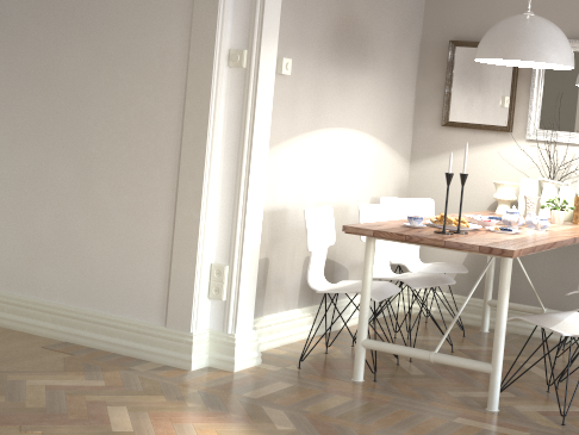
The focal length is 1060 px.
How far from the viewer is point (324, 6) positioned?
5752 mm

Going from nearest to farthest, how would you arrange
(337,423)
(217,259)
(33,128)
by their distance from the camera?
(337,423), (217,259), (33,128)

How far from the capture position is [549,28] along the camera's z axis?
533 cm

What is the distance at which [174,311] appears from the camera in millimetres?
5140

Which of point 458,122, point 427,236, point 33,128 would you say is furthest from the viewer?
point 458,122

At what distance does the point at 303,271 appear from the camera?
19.4 feet

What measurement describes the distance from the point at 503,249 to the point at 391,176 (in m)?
2.24

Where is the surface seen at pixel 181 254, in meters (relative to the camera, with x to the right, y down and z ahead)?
(-0.51, 0.17, 5.10)

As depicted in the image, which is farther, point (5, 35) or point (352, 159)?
point (352, 159)

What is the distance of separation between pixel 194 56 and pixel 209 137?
0.39 meters

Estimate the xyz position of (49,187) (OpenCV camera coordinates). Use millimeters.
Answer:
(-1227, -157, 5544)

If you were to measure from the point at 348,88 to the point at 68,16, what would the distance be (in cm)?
163

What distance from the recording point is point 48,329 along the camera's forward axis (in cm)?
553

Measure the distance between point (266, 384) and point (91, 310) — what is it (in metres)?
1.06

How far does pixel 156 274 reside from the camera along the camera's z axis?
520cm

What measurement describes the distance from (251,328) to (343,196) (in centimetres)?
127

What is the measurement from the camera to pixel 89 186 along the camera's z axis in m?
5.40

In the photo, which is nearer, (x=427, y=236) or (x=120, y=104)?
(x=427, y=236)

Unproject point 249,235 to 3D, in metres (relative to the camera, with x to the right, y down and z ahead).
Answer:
(-0.19, 0.08, 5.13)

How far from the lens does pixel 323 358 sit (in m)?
5.52

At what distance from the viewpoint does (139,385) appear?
475 centimetres

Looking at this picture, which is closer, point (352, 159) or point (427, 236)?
point (427, 236)

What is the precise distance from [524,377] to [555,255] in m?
1.25
